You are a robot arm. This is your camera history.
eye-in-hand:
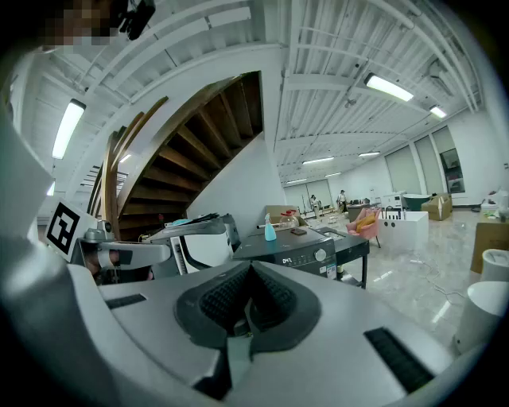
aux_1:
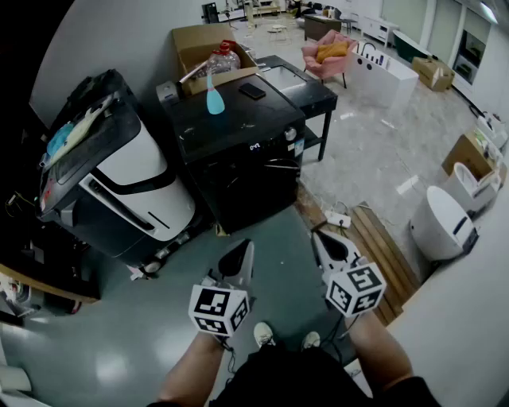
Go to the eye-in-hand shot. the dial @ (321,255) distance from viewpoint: 0.57 m
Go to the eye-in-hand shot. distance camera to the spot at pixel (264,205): 2.17 m
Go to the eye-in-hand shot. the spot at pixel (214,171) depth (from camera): 2.11 m
